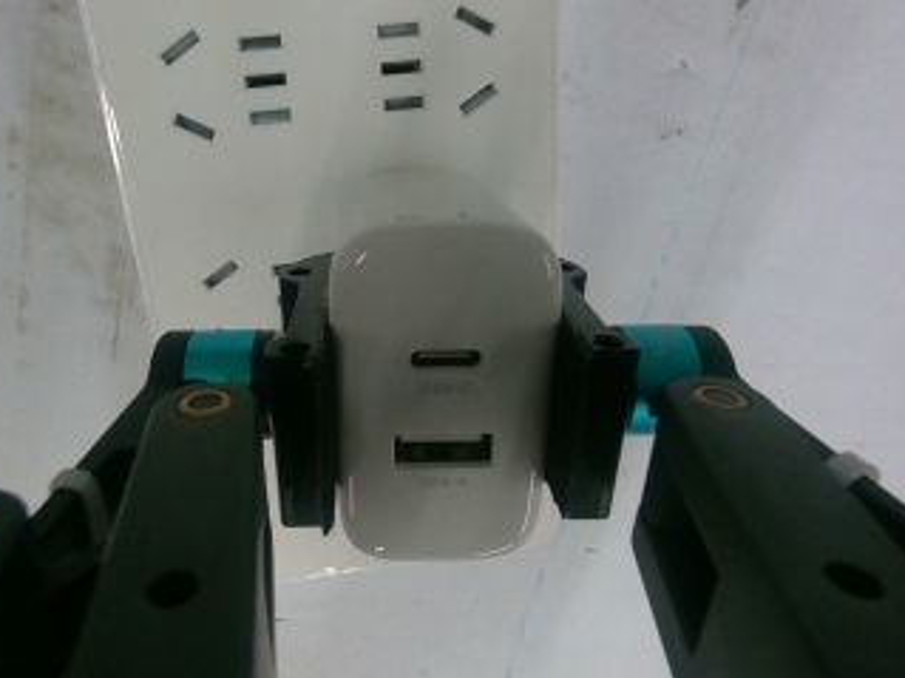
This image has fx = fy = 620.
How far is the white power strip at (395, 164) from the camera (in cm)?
12.1
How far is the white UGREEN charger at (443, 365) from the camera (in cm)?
8.0
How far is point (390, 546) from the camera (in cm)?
8.4
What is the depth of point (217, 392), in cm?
6.9
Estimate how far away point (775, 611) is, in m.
0.046
